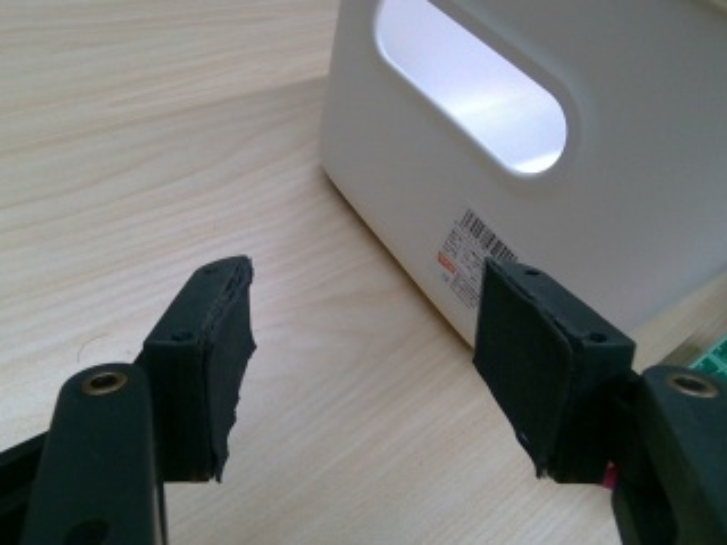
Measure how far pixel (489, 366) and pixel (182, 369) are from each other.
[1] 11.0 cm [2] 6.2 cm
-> 2
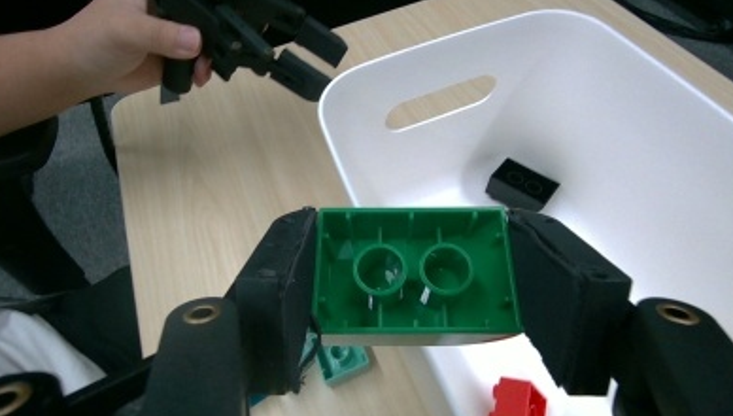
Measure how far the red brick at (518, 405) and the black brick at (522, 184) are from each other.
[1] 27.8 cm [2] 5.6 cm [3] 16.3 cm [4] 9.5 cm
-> 3
